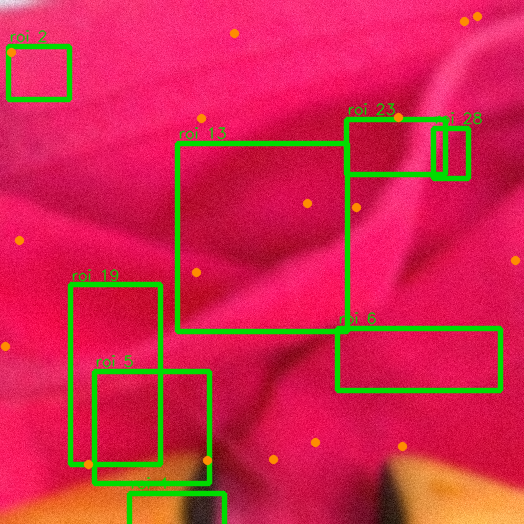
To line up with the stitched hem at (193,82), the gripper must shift left.
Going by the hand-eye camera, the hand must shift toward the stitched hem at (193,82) up.
